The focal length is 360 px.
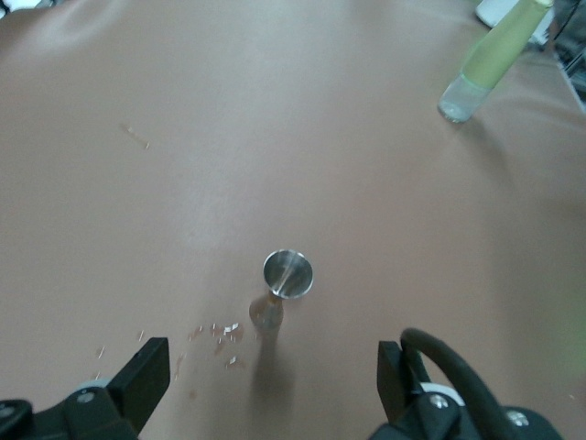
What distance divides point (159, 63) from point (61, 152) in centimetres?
23.9

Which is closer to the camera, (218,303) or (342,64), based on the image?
(218,303)

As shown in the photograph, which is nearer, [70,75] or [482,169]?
[70,75]

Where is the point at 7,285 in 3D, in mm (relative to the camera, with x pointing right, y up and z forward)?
(-303, -65, 370)

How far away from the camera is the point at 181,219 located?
18.10 inches

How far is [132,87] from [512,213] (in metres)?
0.673

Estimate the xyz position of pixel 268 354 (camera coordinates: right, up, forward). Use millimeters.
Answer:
(-30, -146, 397)

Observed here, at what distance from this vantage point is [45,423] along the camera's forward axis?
0.328ft

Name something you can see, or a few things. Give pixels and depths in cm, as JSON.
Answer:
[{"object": "slim metal measuring cup", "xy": [288, 273], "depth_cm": 34.1}, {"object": "tall green-sleeved bottle", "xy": [486, 65], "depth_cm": 63.0}]

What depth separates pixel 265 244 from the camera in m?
0.470

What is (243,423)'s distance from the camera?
0.355 meters

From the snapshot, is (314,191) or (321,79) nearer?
(314,191)

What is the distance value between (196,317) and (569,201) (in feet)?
2.340

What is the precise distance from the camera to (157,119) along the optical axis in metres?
0.538

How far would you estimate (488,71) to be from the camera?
637 mm

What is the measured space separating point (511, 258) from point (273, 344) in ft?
1.345

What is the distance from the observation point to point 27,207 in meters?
0.418

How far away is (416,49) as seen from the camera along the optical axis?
33.44 inches
